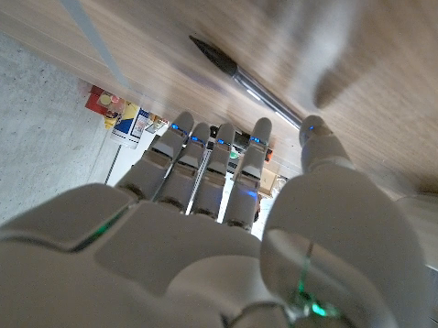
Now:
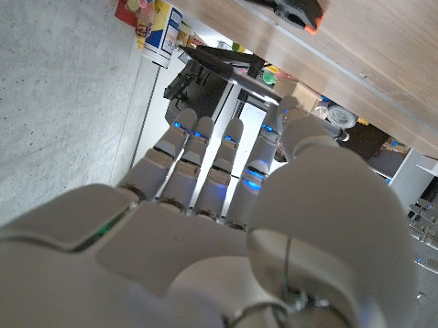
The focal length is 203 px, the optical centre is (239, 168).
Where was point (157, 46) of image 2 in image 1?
[126, 132]
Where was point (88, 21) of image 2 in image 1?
[57, 115]
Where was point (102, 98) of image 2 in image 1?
[60, 178]
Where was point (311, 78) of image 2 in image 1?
[268, 166]
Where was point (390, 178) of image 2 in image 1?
hidden
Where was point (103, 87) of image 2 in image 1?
[63, 167]
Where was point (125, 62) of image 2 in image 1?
[90, 139]
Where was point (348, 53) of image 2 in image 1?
[295, 166]
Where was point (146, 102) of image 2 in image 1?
[106, 172]
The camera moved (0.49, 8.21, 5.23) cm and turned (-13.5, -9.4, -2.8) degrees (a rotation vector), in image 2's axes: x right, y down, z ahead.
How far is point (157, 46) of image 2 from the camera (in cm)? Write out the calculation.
Match in image 1: (126, 132)
Lens distortion: small, but non-square pixels can throw off triangulation
Depth by eye ≈ 78.2 cm
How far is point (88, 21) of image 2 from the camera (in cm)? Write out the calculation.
Match in image 1: (57, 115)
Lens distortion: small, but non-square pixels can throw off triangulation
Depth by eye ≈ 65.0 cm
